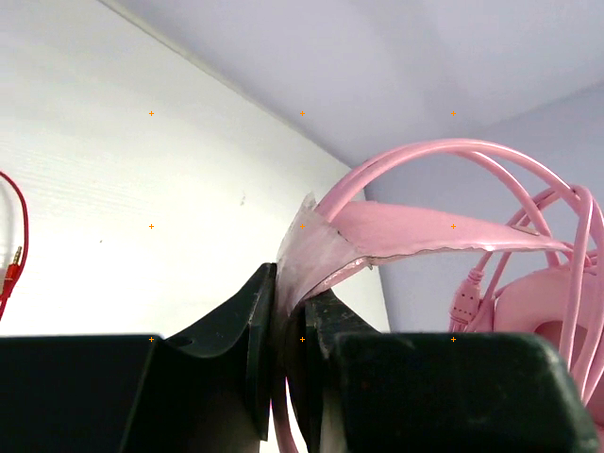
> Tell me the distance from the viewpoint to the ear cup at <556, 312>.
184 mm.
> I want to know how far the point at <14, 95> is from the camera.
308 mm.
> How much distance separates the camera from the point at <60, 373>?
32 mm.
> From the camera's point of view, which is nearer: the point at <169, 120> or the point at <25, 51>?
The point at <25, 51>.
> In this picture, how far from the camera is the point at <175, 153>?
439 mm.
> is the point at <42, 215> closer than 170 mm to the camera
No.
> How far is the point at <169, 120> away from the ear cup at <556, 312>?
430 mm.
